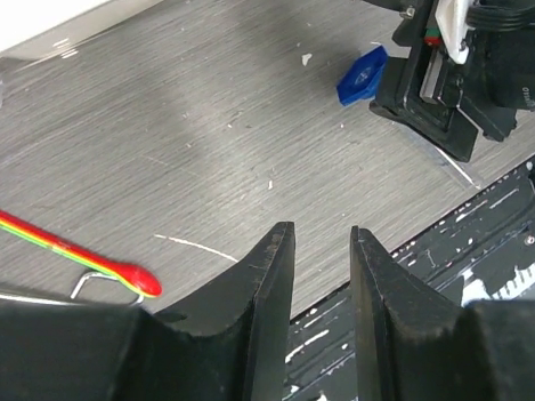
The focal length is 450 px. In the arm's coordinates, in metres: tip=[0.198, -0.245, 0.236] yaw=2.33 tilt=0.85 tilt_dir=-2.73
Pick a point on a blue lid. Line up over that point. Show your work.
Blue lid: pixel (361, 83)
Spot straight below the gripper: (221, 175)
Error right in the image ≈ 0.103 m
Error up in the image ≈ 0.074 m
Image right, in the arm's axes = (cos(yaw), sin(yaw)) = (cos(2.33), sin(2.33)) = (-0.688, 0.725)
Image up, in the arm's axes = (-sin(yaw), cos(yaw)) = (-0.725, -0.688)
Move = error right * image right + error up * image up = 0.103 * (-0.688, 0.725) + 0.074 * (-0.725, -0.688) = (-0.125, 0.024) m
New position = tip + move = (0.198, -0.245) + (-0.125, 0.024) = (0.073, -0.221) m
Distance to move = sqrt((-0.125)^2 + 0.024^2) = 0.127 m
Already lined up (within 0.02 m)? 0.127 >= 0.02, so no
